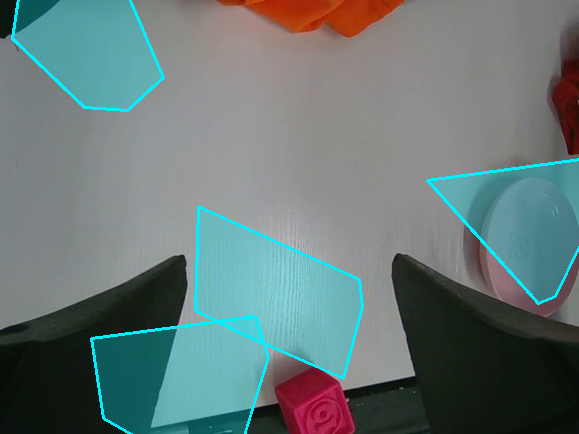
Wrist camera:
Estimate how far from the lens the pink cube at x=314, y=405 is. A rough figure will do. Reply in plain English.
Depth: 0.33 metres.
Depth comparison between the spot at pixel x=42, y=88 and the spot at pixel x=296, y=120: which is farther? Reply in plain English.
Looks like the spot at pixel x=296, y=120.
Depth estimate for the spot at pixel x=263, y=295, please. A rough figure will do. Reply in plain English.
Depth: 0.36 metres.
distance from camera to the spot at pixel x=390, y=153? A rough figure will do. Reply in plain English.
0.43 metres or so.
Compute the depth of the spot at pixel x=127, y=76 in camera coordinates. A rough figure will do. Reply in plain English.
Around 0.32 metres.
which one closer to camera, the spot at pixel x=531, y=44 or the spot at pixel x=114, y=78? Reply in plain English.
The spot at pixel x=114, y=78 sits closer.
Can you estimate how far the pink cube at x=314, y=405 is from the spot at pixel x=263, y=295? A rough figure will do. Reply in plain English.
About 0.11 metres, straight-line.
